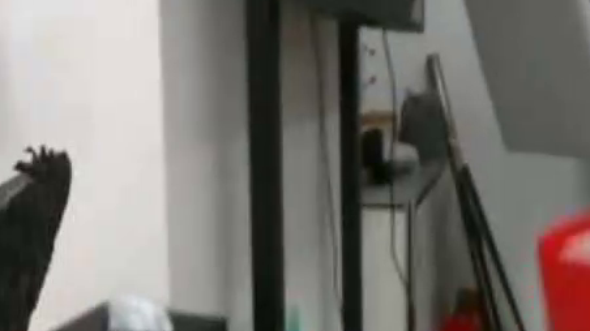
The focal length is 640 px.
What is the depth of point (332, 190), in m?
1.563
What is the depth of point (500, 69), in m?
1.843
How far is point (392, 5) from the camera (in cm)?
132.4
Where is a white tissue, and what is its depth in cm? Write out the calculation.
Location: (133, 314)
Edges: (108, 316), (169, 316)
Size in the image = 169 - 108 = 61 px
Real size ≈ 8.0 cm
Depth = focal length · real size / size in the image = 640 · 8.0 / 61 = 83.9 cm
